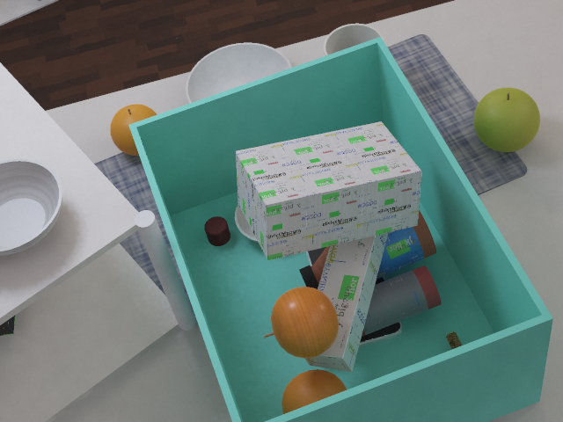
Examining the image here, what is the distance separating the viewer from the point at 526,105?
119.3 centimetres

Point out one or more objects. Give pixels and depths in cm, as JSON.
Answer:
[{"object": "box", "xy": [327, 189], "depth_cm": 97.5}]

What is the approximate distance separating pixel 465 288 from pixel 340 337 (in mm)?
195

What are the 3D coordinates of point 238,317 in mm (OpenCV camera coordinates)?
(-48, 121, 1149)

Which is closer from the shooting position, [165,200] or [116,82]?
[165,200]

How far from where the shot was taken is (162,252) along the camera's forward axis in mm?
1032

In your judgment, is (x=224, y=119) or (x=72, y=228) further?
(x=224, y=119)

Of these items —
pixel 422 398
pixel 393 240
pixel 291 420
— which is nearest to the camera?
pixel 291 420

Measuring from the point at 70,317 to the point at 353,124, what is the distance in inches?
16.03

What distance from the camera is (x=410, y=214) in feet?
3.366

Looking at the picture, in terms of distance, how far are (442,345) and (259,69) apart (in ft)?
1.573

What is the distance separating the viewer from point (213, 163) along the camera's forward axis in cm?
120.3

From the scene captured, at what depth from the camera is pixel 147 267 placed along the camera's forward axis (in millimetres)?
1210

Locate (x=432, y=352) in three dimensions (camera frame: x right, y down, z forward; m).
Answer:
(0.162, 0.153, 1.091)

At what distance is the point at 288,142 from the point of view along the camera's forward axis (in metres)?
1.042

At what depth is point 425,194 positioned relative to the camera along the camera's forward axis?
1.175 metres

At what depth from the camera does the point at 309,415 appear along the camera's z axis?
891 mm

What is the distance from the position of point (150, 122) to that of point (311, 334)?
31.8 centimetres
